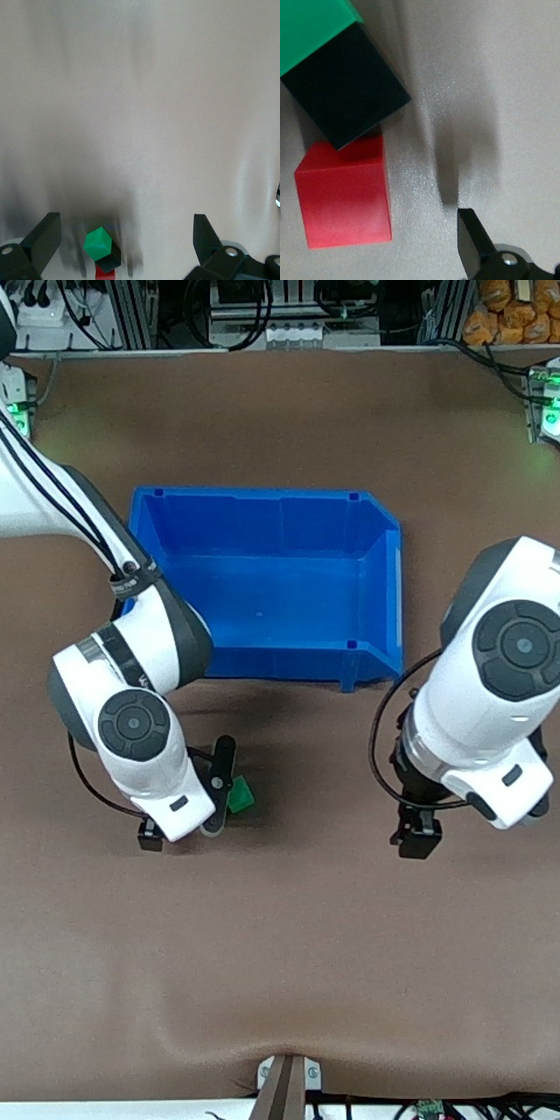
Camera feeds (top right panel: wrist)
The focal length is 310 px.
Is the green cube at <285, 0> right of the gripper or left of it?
Left
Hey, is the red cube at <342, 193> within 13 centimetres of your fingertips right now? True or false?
True
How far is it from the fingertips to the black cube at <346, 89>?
8.5 centimetres
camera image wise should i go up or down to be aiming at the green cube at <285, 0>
Up
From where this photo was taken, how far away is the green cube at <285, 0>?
10.2 centimetres
